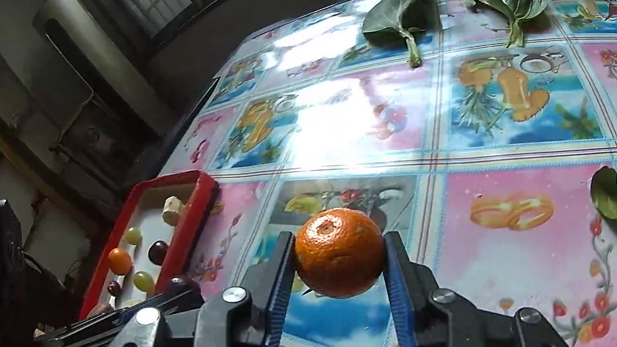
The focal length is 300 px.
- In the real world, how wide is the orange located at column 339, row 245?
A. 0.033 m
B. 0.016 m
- A
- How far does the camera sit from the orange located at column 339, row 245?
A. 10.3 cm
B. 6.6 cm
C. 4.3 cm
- A
